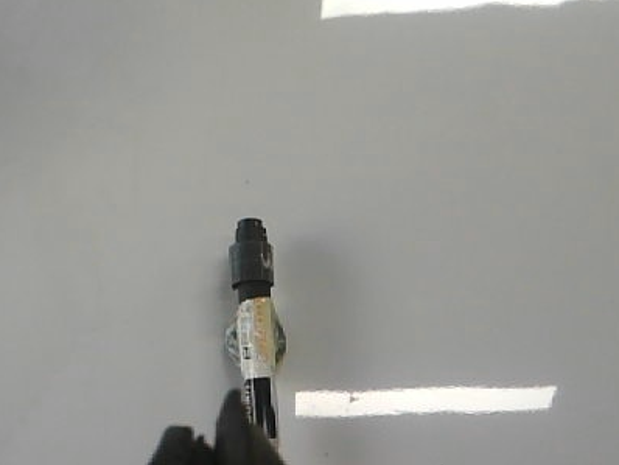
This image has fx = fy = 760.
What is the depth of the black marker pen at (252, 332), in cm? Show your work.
True span ≈ 2.5 cm
Opposite edges: (230, 332), (282, 332)
Span in the image = 282 - 230 = 52 px
Depth = focal length * true span / span in the image = 760 * 2.5 / 52 = 36.5 cm
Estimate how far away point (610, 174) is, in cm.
39.7
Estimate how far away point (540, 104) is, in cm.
40.7
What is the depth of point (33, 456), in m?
0.375
